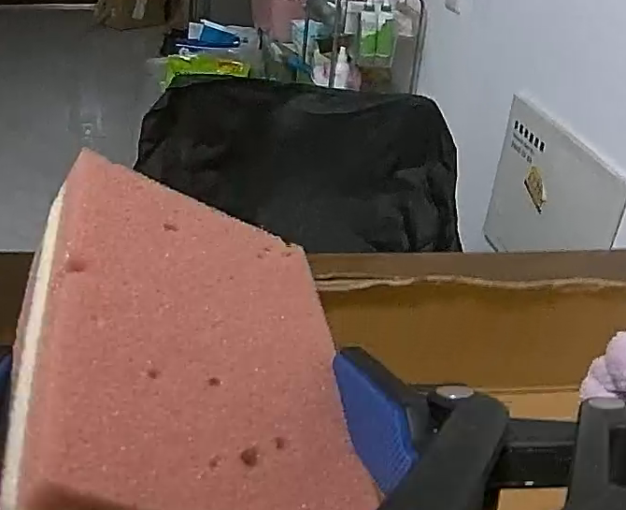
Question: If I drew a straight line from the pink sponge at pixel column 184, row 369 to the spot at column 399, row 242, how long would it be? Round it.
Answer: 3 ft.

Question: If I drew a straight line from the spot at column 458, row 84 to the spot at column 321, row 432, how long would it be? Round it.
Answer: 5 ft.

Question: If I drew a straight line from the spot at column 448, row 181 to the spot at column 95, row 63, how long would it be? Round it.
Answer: 8 ft.

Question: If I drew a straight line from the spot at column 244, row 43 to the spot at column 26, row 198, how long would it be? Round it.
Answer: 4 ft.

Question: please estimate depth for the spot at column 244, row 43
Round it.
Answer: 9 ft.

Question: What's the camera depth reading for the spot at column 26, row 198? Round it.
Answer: 7 ft.

